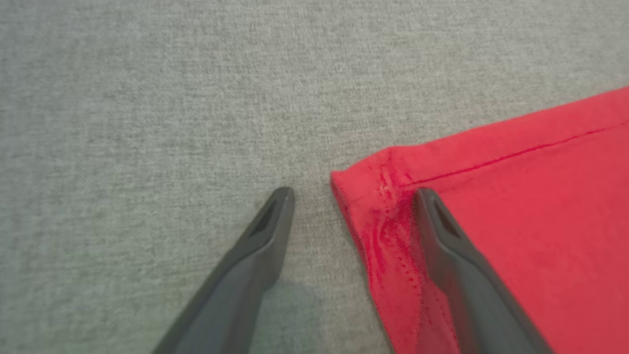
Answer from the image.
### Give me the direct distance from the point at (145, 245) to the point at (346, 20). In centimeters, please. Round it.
I'd say 10 centimeters.

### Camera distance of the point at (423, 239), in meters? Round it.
Its depth is about 0.09 meters.

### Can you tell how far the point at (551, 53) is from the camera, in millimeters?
Around 118 millimeters.

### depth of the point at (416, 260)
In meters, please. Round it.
The camera is 0.09 meters from the point at (416, 260).

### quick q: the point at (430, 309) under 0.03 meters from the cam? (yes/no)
no

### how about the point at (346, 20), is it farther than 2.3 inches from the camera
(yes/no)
yes

